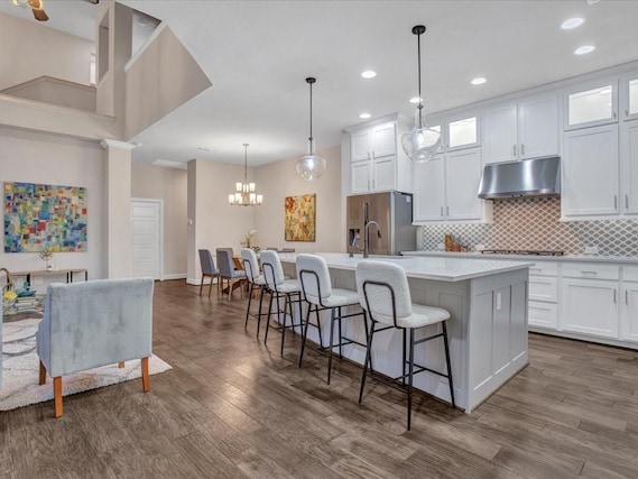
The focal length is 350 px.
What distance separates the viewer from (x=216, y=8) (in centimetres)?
278

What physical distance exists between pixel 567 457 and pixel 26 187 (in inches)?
295

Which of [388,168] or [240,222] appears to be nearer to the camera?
[388,168]

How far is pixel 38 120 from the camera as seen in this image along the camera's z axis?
5.71m

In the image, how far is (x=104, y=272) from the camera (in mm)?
6505

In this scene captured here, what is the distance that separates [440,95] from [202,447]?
14.6 ft

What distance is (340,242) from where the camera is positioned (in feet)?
22.5

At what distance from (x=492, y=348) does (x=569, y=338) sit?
207 centimetres

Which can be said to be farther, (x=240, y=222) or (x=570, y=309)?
(x=240, y=222)

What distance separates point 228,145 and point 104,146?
2179 mm

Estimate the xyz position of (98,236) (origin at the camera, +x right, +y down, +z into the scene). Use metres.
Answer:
(-4.04, -0.06, 6.50)

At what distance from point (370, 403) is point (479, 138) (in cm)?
380

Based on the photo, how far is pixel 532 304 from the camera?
4.13 m

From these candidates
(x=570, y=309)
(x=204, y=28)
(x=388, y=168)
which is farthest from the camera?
(x=388, y=168)

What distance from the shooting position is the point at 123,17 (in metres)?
6.64

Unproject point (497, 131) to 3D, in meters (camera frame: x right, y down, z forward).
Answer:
(2.29, -1.38, 4.53)

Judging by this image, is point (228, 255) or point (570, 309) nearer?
point (570, 309)

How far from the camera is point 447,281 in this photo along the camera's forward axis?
212 cm

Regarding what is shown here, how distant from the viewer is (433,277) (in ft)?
7.07

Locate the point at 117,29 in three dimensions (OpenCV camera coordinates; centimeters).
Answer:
(-374, -389, 659)

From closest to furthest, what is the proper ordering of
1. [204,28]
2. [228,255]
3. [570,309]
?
[204,28], [570,309], [228,255]

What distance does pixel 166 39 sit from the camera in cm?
549

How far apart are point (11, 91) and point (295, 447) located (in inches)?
335
